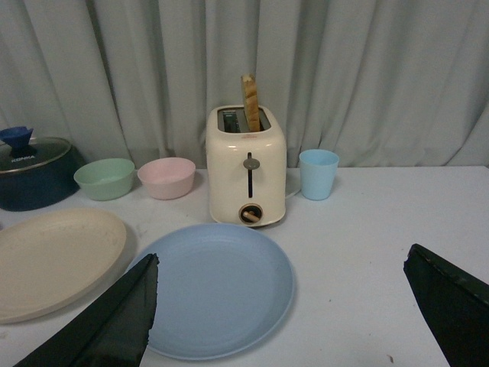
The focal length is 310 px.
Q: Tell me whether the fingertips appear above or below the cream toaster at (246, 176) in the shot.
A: Below
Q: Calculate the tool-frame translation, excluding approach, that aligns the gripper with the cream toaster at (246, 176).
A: Left: 0.007 meters, down: 0.152 meters
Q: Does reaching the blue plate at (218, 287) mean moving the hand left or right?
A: Left
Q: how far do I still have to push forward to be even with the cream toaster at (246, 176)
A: Approximately 0.342 meters
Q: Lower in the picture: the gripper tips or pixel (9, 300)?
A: Pixel (9, 300)
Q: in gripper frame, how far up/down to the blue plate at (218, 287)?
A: Down: 0.260 meters
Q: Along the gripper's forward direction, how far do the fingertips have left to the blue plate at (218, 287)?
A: Approximately 0.219 meters
